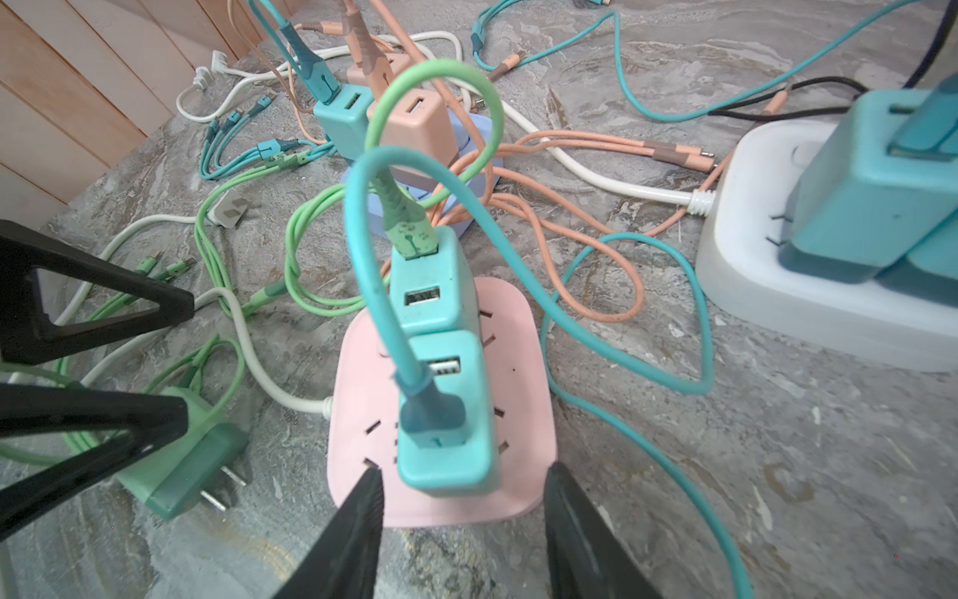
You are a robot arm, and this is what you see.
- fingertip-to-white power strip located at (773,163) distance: 19 centimeters
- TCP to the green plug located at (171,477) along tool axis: 5 centimeters
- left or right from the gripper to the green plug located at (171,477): left
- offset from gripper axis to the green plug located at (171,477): left: 14 centimeters / down: 6 centimeters
